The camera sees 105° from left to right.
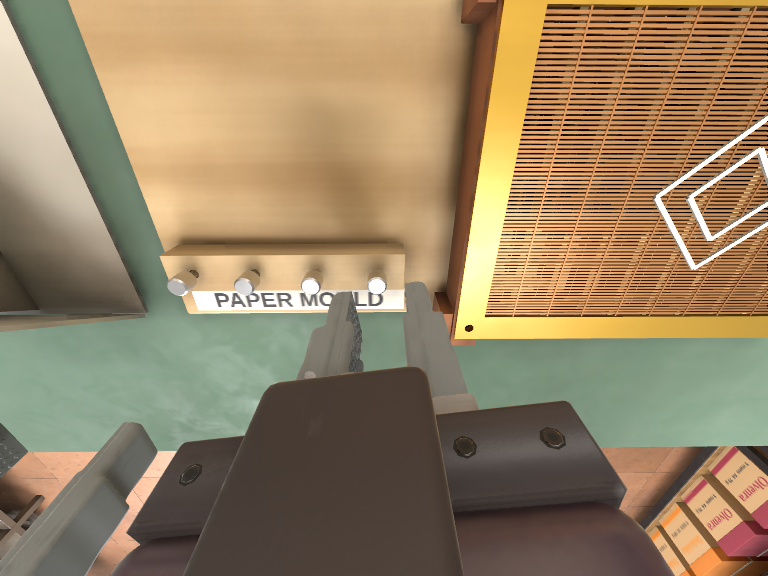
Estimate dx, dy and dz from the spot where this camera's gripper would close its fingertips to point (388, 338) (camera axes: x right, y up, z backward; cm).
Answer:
(0.5, -3.3, -10.0)

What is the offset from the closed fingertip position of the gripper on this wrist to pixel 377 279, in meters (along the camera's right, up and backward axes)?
(-0.003, 0.016, -0.018)

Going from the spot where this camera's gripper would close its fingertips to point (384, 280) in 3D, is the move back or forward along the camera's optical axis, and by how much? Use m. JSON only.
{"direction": "forward", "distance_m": 0.020}

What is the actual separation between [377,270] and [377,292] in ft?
0.046

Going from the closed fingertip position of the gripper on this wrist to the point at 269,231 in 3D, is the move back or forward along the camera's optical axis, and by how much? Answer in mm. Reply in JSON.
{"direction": "forward", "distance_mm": 44}

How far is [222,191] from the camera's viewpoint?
0.189 meters

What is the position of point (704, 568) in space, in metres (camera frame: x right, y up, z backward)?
(1.713, -1.499, -1.586)

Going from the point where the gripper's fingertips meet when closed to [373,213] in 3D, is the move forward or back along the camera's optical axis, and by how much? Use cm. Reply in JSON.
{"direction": "forward", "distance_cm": 3.9}

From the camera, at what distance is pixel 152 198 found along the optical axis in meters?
0.190

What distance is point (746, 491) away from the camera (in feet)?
4.619

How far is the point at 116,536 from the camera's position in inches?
83.63

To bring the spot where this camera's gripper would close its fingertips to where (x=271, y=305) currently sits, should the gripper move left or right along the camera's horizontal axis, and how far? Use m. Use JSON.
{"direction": "left", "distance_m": 0.086}

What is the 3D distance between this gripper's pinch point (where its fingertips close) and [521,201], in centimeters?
9.7

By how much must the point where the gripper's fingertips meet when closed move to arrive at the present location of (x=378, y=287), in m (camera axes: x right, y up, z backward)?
(-0.002, 0.012, -0.021)

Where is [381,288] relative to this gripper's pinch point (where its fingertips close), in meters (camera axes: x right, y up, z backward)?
(-0.001, 0.011, -0.021)

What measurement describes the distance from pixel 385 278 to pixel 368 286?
1.2cm

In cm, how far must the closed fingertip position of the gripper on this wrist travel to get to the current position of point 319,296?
8.4

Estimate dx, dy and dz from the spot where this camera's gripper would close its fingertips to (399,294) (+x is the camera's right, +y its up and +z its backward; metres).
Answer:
(0.013, 0.006, -0.068)

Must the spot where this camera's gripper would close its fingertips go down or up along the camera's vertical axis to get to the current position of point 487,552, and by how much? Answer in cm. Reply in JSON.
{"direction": "down", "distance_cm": 3.0}
